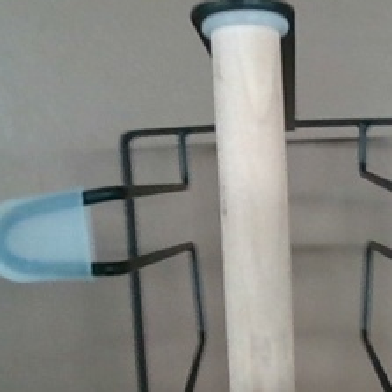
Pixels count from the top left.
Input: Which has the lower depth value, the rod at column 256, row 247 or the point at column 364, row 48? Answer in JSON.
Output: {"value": "rod at column 256, row 247"}
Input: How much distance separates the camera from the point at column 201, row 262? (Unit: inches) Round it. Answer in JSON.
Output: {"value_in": 14}
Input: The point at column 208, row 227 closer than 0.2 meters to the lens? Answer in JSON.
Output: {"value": false}
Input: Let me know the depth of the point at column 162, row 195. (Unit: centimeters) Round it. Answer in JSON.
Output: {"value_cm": 36}
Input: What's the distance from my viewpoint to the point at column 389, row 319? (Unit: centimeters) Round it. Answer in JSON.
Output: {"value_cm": 34}
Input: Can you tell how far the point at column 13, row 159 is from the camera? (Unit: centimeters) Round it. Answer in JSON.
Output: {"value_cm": 37}
